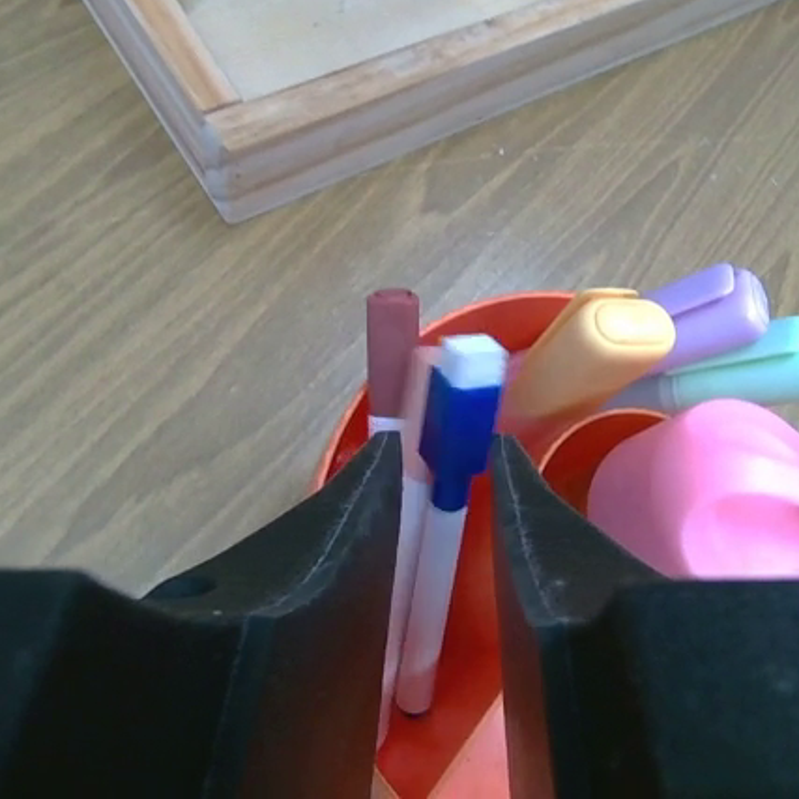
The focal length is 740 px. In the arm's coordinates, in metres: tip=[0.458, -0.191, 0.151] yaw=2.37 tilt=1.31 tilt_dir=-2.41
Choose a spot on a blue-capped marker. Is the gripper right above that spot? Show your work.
Blue-capped marker: pixel (457, 418)
Where the gripper would land: (429, 472)
Gap right in the image: about 0.004 m
Gap up in the image: about 0.009 m
Image right, in the arm's axes = (cos(yaw), sin(yaw)) = (cos(2.37), sin(2.37)) = (-0.717, 0.697)
Image up, in the arm's axes = (-sin(yaw), cos(yaw)) = (-0.697, -0.717)
Move = gap right * image right + gap up * image up = 0.004 * (-0.717, 0.697) + 0.009 * (-0.697, -0.717) = (-0.009, -0.004) m
Goal = tip + move = (0.458, -0.191) + (-0.009, -0.004) = (0.449, -0.195) m
Length of the move = sqrt((-0.009)^2 + (-0.004)^2) = 0.010 m
Lined up (within 0.02 m)? 0.010 < 0.02, so yes
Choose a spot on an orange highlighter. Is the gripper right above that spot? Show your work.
Orange highlighter: pixel (594, 350)
Where the gripper would land: (429, 472)
Gap right in the image: about 0.028 m
Gap up in the image: about 0.020 m
Image right, in the arm's axes = (cos(yaw), sin(yaw)) = (cos(2.37), sin(2.37)) = (-0.717, 0.697)
Image up, in the arm's axes = (-sin(yaw), cos(yaw)) = (-0.697, -0.717)
Move = gap right * image right + gap up * image up = 0.028 * (-0.717, 0.697) + 0.020 * (-0.697, -0.717) = (-0.034, 0.005) m
Goal = tip + move = (0.458, -0.191) + (-0.034, 0.005) = (0.424, -0.186) m
Length of the move = sqrt((-0.034)^2 + 0.005^2) = 0.034 m
Lined up (within 0.02 m)? 0.034 >= 0.02, so no
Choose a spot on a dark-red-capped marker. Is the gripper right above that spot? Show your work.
Dark-red-capped marker: pixel (392, 322)
Where the gripper would land: (429, 472)
Gap right in the image: about -0.011 m
Gap up in the image: about 0.034 m
Image right, in the arm's axes = (cos(yaw), sin(yaw)) = (cos(2.37), sin(2.37)) = (-0.717, 0.697)
Image up, in the arm's axes = (-sin(yaw), cos(yaw)) = (-0.697, -0.717)
Move = gap right * image right + gap up * image up = -0.011 * (-0.717, 0.697) + 0.034 * (-0.697, -0.717) = (-0.016, -0.032) m
Goal = tip + move = (0.458, -0.191) + (-0.016, -0.032) = (0.442, -0.223) m
Length of the move = sqrt((-0.016)^2 + (-0.032)^2) = 0.036 m
Lined up (within 0.02 m)? 0.036 >= 0.02, so no
